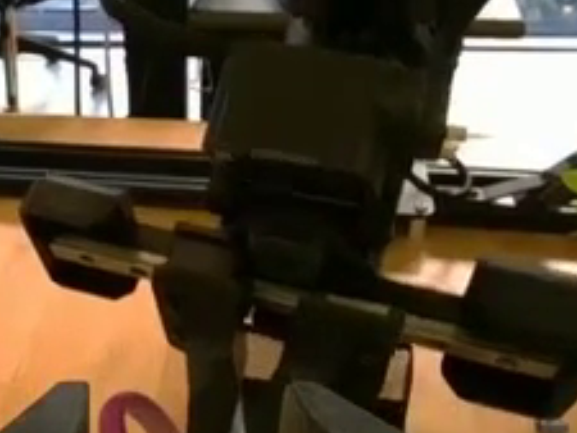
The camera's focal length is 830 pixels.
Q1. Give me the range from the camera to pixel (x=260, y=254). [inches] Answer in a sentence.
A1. The depth of pixel (x=260, y=254) is 11.0 inches.

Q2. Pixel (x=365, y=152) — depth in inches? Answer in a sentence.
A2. The distance between the camera and pixel (x=365, y=152) comes out to 9.7 inches.

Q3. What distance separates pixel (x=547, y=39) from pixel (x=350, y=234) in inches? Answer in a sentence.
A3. Measured in 3D, the distance from pixel (x=547, y=39) to pixel (x=350, y=234) is 146.9 inches.

